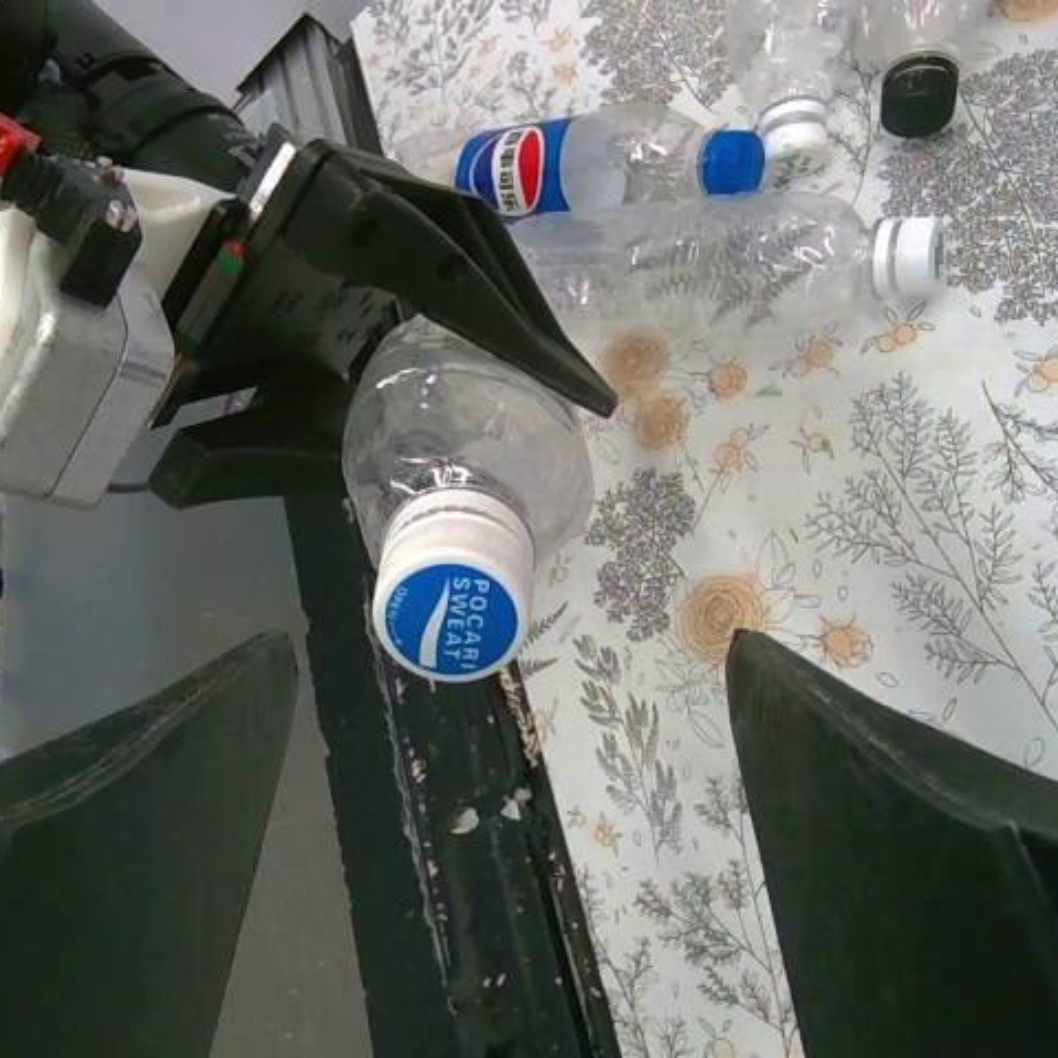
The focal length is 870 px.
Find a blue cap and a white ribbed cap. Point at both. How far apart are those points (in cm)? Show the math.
Blue cap: at (735, 159), depth ≈ 39.9 cm
White ribbed cap: at (902, 254), depth ≈ 33.4 cm
Offset across the image ≈ 8.1 cm
Depth offset = 39.9 - 33.4 = 6.5 cm
Distance = sqrt(offset across the image^2 + depth offset^2) = sqrt(8.1^2 + 6.5^2) = 10.4 cm
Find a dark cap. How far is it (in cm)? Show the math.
Pixel: (918, 91)
Opposite edges: (882, 94), (957, 94)
Size in the image = 957 - 882 = 75 px
Actual size ≈ 3.0 cm
Depth = focal length * actual size / size in the image = 870 * 3.0 / 75 = 34.8 cm
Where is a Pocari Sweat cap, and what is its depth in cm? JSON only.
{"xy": [450, 616], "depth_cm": 15.8}
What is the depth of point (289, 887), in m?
0.492
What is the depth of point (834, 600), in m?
0.359
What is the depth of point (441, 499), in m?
0.172
